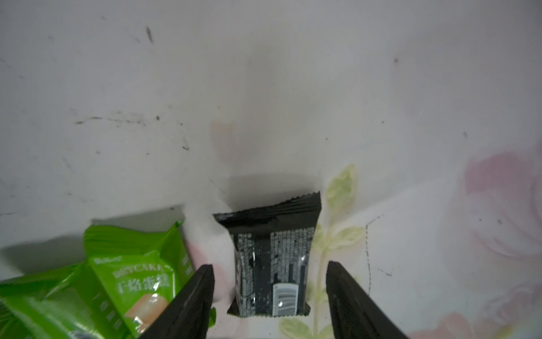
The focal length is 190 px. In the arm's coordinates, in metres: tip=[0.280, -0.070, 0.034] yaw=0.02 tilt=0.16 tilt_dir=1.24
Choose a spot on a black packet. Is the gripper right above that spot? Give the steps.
Black packet: pixel (273, 249)
Spot straight below the gripper: (268, 264)
Offset right in the picture: about 0.002 m
Offset up in the picture: about 0.010 m
Picture right, in the arm's axes = (cos(yaw), sin(yaw)) = (cos(0.02), sin(0.02)) = (1.000, 0.020)
Picture up, in the arm's axes = (-sin(yaw), cos(yaw)) = (-0.020, 1.000)
Move = offset right * picture right + offset up * picture up = 0.002 * (1.000, 0.020) + 0.010 * (-0.020, 1.000) = (0.002, 0.010) m
Goal = tip + move = (0.280, -0.070) + (0.002, 0.010) = (0.282, -0.060) m
Distance to move = sqrt(0.002^2 + 0.010^2) = 0.010 m
Lined up (within 0.02 m)? 0.010 < 0.02, so yes
